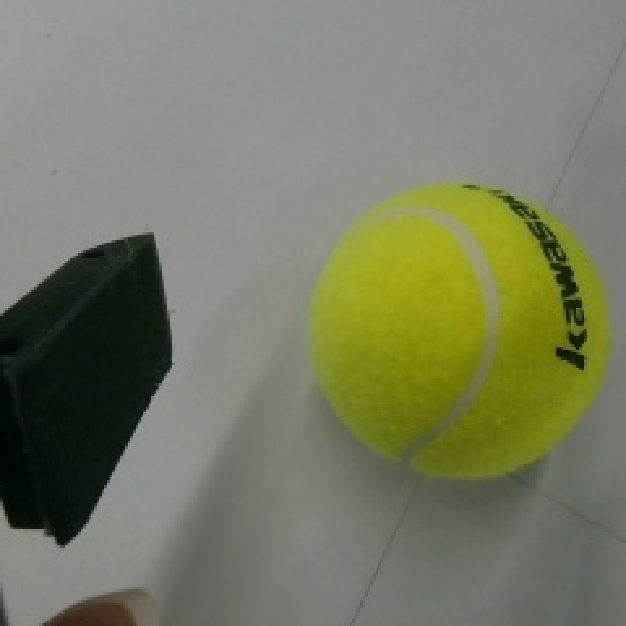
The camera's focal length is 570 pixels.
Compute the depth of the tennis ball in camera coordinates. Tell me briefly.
The depth is 4.1 inches.
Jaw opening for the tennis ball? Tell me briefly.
Something like 2.4 inches.
